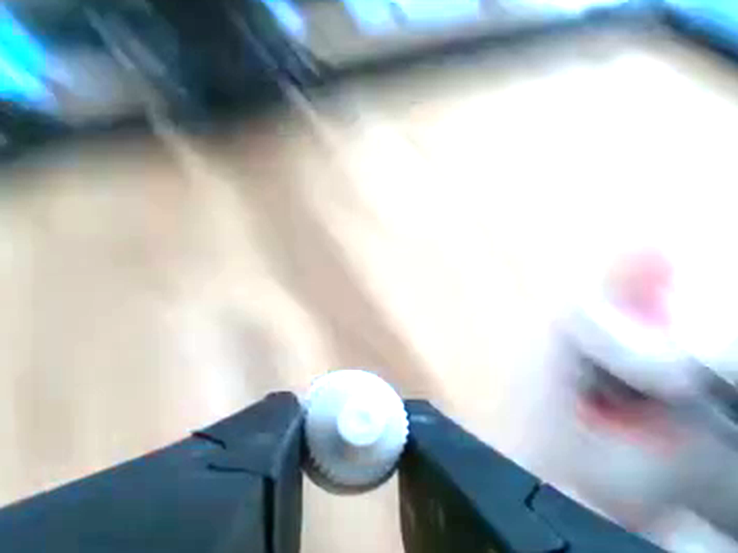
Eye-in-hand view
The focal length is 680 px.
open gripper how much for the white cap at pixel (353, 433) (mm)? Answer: 14
